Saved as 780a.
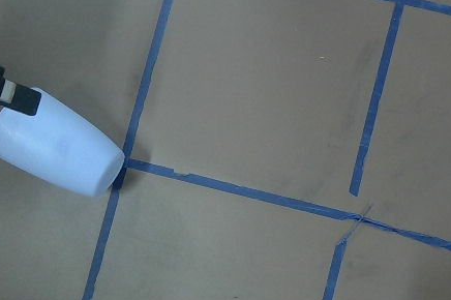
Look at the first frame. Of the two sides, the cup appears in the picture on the left.
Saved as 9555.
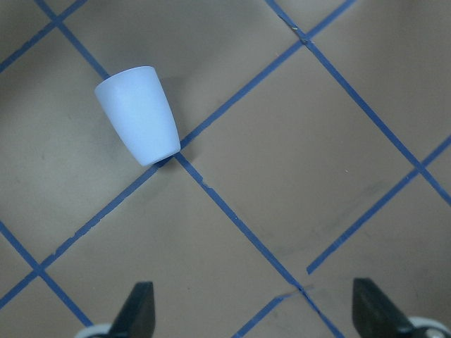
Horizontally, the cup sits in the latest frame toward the left.
